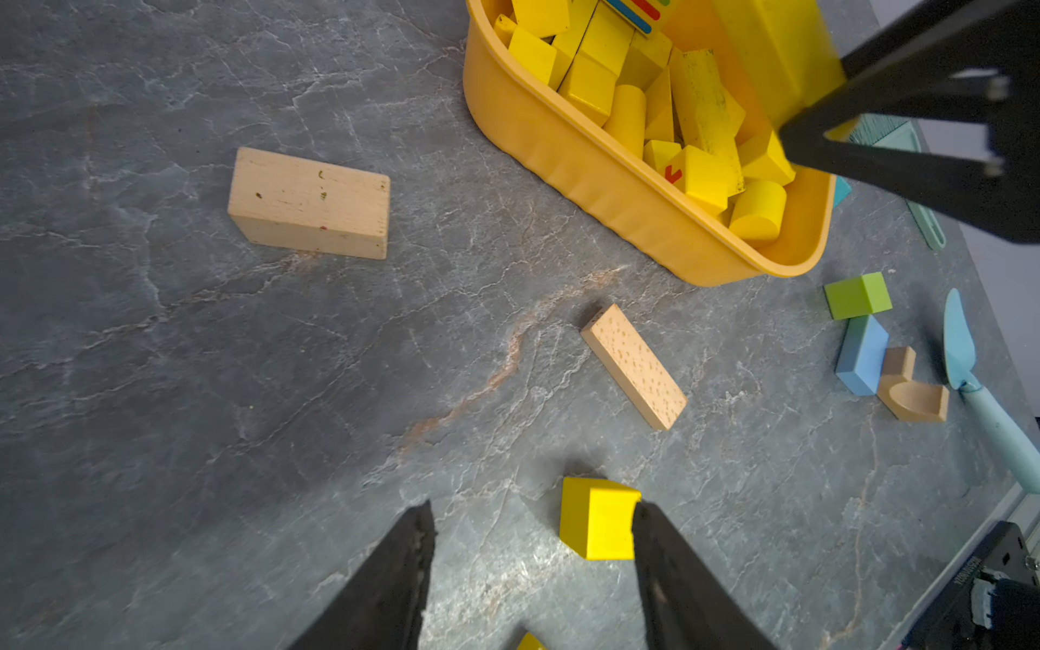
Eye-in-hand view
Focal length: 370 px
Query: length the chunkier tan block at (x=612, y=337) please
(A) 44 millimetres
(B) 76 millimetres
Result: B
Query: is the chunkier tan block at (x=612, y=337) thinner than 55 millimetres across
(A) No
(B) Yes
Result: B
Query: Is it the yellow block at (x=597, y=508) or the chunkier tan block at (x=612, y=337) that's closer to the camera?
(A) the chunkier tan block
(B) the yellow block
Result: B
